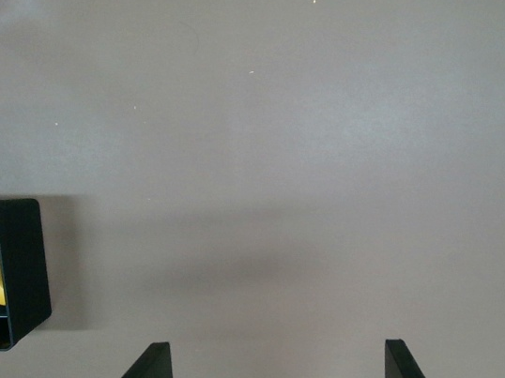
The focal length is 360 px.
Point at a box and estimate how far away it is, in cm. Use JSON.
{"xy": [20, 269], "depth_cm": 58.4}
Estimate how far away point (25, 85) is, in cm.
61.1
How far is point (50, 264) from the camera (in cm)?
65.9
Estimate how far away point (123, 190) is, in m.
0.635
